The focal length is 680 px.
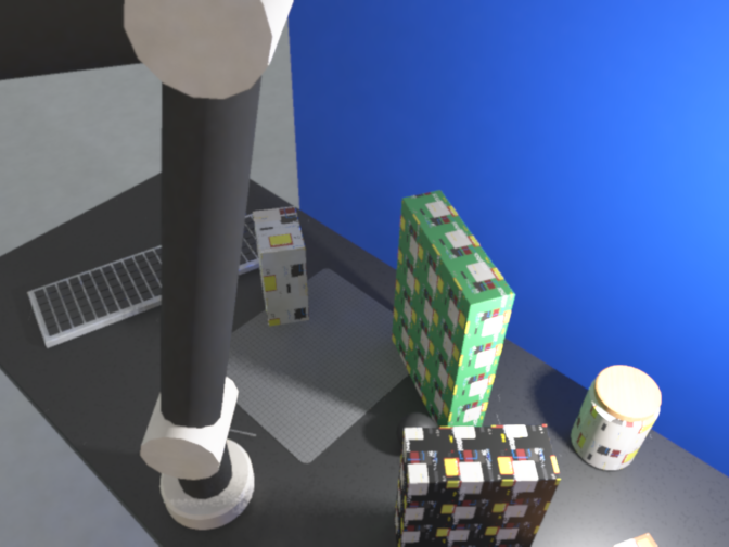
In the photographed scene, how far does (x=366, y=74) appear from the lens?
141.1 centimetres

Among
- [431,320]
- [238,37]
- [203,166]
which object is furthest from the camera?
[431,320]

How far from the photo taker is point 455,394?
0.883 metres

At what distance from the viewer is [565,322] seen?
139.3 centimetres

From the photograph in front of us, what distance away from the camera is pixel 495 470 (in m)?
0.705

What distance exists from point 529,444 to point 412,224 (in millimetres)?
312

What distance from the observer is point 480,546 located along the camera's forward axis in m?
0.805

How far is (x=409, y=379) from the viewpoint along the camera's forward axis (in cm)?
104.6

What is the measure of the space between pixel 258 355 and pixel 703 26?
78.9cm

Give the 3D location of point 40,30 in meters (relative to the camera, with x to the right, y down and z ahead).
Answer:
(-0.204, -0.153, 0.428)

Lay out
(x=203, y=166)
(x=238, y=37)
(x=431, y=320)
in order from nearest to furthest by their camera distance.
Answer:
1. (x=238, y=37)
2. (x=203, y=166)
3. (x=431, y=320)

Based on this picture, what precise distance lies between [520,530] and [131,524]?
1269 millimetres

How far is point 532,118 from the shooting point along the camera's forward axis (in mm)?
1189

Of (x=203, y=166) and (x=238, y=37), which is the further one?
(x=203, y=166)

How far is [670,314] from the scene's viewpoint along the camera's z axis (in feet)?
3.952

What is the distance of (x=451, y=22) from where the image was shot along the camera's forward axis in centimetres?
119.8

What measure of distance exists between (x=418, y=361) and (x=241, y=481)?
0.978 ft

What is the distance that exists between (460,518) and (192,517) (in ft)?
1.101

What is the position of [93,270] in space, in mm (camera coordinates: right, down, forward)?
(-468, -5, 1176)

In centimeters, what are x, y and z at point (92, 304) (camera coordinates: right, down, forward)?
(-44.8, 5.1, 112.0)

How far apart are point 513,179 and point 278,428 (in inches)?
25.49
